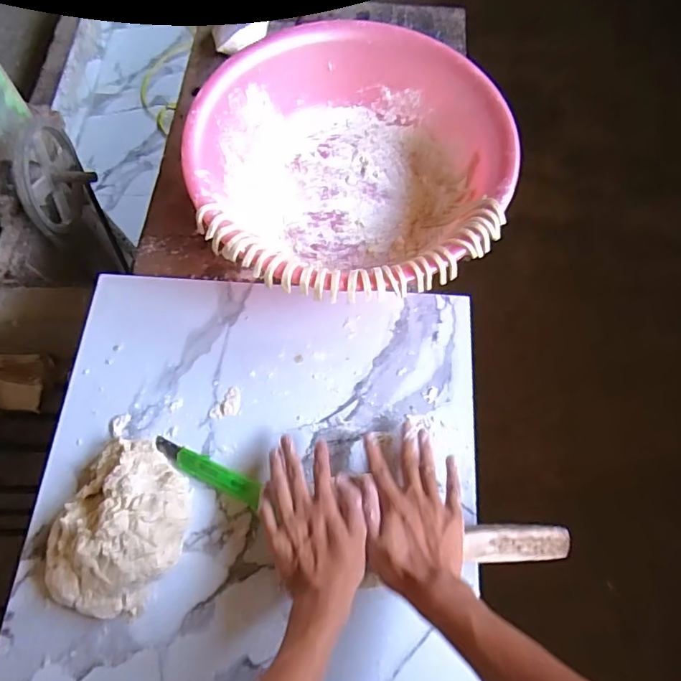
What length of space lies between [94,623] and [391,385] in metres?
0.411

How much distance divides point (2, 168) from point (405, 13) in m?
0.782

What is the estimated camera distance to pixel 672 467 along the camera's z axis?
1.797m

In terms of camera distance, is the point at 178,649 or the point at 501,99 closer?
the point at 178,649

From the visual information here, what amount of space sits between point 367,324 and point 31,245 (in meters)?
0.706

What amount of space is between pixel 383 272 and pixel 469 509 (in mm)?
285

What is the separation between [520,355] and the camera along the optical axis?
5.541ft

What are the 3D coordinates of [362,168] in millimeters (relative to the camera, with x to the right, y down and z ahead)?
(33, -259, 766)

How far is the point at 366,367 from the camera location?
642 mm

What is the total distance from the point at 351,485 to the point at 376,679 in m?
0.191

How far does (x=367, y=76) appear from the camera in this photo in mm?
759

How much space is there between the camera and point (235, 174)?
0.711 metres

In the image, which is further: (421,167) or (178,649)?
(421,167)

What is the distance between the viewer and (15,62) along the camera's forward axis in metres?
2.162

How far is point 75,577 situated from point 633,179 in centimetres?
206.0

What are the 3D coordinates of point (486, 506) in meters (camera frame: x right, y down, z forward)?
(0.452, 0.517, 1.586)

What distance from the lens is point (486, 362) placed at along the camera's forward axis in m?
1.722

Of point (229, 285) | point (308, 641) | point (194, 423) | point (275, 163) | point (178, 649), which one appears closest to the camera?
point (308, 641)

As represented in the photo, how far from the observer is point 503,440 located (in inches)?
63.73

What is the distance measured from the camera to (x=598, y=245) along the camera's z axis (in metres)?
1.944

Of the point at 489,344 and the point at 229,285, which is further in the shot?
the point at 489,344

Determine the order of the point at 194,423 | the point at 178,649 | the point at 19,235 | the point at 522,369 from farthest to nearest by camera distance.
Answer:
the point at 522,369, the point at 19,235, the point at 194,423, the point at 178,649

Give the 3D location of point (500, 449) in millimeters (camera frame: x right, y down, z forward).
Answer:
(506, 345, 1616)
